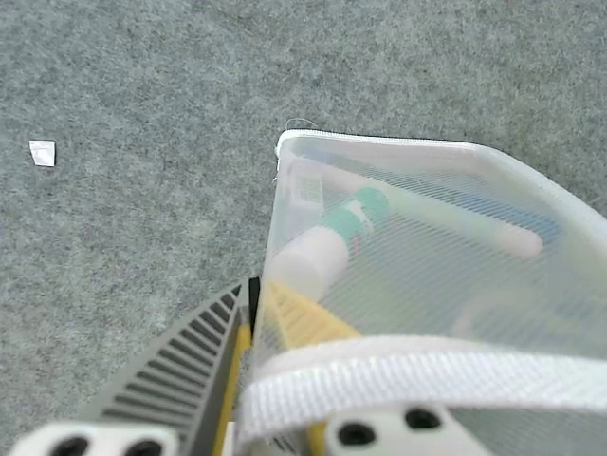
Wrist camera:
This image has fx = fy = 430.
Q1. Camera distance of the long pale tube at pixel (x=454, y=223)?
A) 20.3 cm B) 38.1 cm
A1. A)

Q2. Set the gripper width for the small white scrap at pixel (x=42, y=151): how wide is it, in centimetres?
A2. 1.3 cm.

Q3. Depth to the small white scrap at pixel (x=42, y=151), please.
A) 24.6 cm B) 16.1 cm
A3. A)

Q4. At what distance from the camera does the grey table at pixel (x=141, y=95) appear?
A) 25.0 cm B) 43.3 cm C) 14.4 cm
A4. A)

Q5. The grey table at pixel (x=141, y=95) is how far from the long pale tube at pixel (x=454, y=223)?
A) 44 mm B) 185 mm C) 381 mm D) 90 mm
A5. B)

